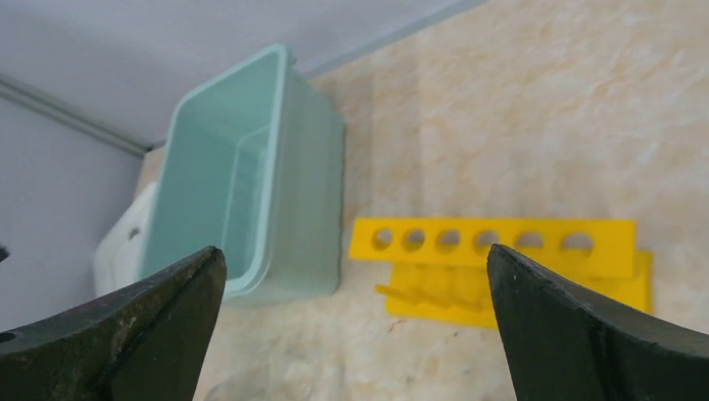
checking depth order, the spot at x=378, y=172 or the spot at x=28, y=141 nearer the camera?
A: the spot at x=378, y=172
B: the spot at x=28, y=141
A
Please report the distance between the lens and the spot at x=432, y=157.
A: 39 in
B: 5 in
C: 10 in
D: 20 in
D
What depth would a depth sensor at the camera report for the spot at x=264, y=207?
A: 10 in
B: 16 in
B
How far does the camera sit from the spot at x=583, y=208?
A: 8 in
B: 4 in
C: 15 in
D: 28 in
C
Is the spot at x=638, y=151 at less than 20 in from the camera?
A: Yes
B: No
A
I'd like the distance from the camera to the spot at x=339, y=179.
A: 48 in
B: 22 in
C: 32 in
B
